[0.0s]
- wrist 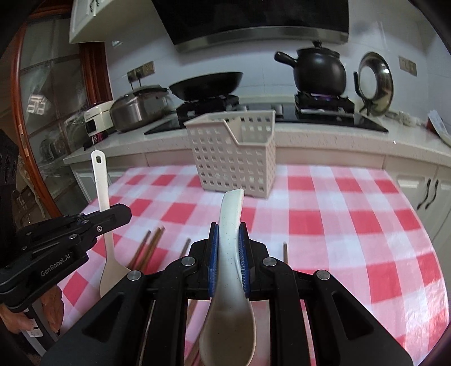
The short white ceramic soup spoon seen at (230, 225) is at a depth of 0.115 metres.
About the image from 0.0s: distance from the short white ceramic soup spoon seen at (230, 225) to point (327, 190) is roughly 0.278 metres
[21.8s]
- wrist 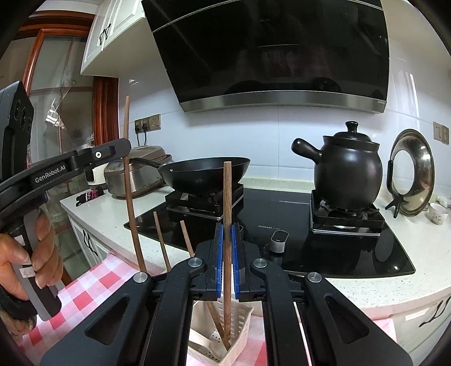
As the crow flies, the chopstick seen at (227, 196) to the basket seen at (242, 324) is 0.176 metres.
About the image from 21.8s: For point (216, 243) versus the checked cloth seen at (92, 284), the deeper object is the checked cloth seen at (92, 284).
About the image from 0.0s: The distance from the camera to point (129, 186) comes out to 0.446 metres.
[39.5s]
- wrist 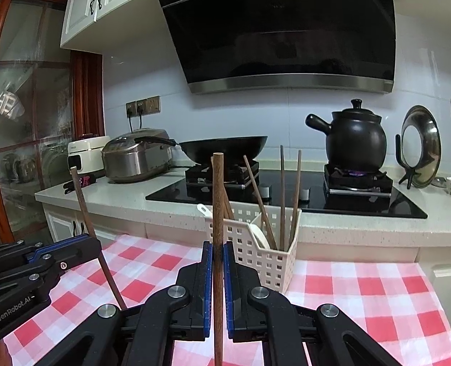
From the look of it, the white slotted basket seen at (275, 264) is 0.324 metres from the camera.
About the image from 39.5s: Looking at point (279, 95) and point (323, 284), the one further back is point (279, 95).
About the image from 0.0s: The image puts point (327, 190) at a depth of 0.307 metres.
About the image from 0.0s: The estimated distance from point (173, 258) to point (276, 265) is 0.191 metres.
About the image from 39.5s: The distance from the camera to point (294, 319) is 0.060 metres.
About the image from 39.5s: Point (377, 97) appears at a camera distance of 0.772 metres.
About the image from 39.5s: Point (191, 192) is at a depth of 0.675 metres.
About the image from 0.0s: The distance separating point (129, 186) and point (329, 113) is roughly 0.670 metres.
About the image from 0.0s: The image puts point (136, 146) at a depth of 0.495 metres.
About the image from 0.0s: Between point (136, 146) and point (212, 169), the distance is 0.326 metres.
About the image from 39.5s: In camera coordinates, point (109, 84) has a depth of 1.230 metres.
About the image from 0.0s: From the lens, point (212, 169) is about 0.328 metres away.
